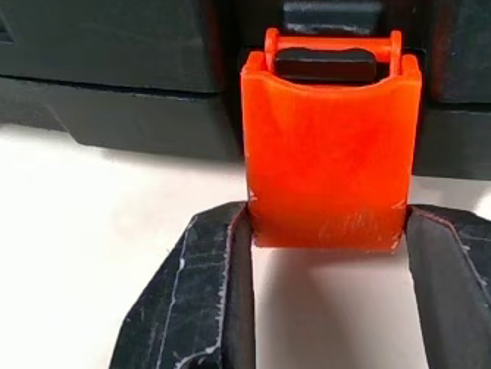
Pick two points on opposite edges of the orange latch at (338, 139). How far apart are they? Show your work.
Physical size ≈ 2.8 cm
Endpoints: (245, 138), (414, 140)
Apparent size = √((414 - 245)² + (140 - 138)²) = 169 px
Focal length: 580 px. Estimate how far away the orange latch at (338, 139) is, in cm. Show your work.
Depth = focal length · physical size / apparent size = 580 · 2.8 / 169 = 9.6 cm
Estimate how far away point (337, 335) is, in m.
0.11
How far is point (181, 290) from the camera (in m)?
0.07
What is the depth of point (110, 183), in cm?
13.5
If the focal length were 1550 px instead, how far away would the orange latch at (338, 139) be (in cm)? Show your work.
Depth = focal length · physical size / apparent size = 1550 · 2.8 / 169 = 25.7 cm
